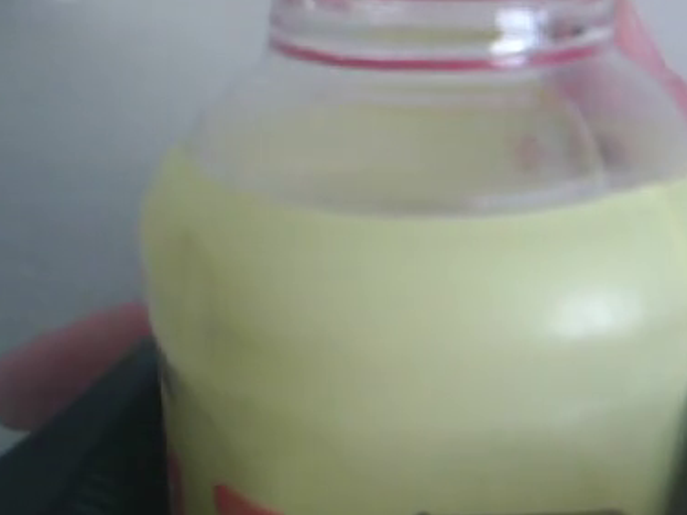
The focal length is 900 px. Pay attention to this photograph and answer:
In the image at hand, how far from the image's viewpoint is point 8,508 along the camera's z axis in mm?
83

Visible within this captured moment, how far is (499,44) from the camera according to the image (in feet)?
0.27

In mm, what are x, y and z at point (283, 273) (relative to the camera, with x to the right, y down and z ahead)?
(-5, 1, 79)

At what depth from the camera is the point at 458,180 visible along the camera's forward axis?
79mm

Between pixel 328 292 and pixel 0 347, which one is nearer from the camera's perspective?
pixel 328 292

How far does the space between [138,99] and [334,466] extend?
0.18m

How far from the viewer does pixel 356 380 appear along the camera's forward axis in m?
0.08

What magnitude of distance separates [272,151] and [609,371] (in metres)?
0.04

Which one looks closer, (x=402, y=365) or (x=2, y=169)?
(x=402, y=365)

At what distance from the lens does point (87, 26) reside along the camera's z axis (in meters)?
0.24

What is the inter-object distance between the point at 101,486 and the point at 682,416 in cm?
5.7

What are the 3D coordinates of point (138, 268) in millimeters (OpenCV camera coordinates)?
(-55, 3, 255)

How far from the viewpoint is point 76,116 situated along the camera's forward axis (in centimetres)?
24.9

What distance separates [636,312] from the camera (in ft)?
0.26

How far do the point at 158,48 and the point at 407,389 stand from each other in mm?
187

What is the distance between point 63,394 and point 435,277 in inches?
3.25

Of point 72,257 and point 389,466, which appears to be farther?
point 72,257

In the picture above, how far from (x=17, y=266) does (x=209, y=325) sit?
0.627 ft

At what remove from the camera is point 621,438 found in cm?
8.1

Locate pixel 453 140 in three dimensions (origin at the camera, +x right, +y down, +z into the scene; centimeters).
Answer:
(1.0, -1.1, 8.1)

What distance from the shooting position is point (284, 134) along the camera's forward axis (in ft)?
0.28
